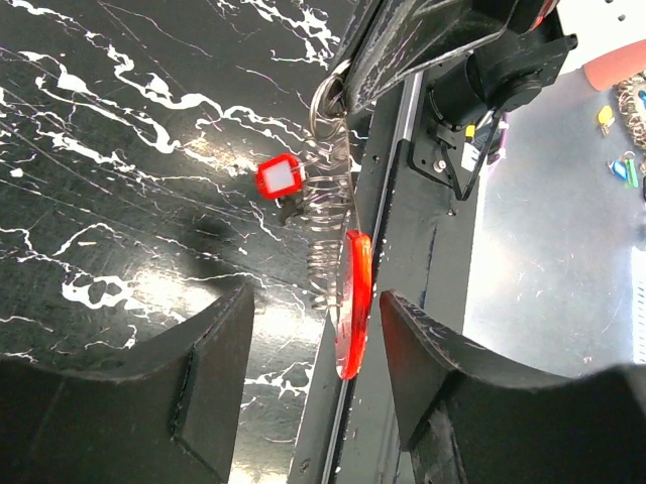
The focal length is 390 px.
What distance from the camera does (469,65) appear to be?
404 millimetres

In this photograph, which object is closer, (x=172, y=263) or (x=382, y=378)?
(x=172, y=263)

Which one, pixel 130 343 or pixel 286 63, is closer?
pixel 130 343

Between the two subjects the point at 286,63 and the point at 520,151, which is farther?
the point at 520,151

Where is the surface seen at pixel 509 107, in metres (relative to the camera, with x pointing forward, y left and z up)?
(0.385, -0.182, 0.137)

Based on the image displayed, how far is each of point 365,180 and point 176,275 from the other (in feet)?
0.697

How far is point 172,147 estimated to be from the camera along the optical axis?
321mm

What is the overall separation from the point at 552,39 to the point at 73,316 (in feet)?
1.435

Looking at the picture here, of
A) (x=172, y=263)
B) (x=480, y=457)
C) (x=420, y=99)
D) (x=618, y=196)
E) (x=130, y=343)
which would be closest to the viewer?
(x=480, y=457)

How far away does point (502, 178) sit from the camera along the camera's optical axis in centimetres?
50.5

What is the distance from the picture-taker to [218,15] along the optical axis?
14.27 inches

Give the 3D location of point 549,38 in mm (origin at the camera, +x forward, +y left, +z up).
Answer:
(335, -194, 178)

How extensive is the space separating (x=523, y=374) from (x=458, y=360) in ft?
0.040

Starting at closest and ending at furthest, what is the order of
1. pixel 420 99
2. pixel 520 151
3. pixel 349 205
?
pixel 349 205 < pixel 420 99 < pixel 520 151

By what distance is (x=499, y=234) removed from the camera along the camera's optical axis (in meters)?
0.481

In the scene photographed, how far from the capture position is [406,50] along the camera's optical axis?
141mm

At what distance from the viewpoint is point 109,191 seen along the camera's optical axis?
11.54 inches

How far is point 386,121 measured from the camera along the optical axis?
1.454 feet

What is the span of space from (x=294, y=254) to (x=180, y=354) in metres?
0.274

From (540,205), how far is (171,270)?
0.477 meters

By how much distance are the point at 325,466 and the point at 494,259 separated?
298 mm

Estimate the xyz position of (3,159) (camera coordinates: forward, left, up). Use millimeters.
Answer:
(266, 219, 59)

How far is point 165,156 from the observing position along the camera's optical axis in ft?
1.039
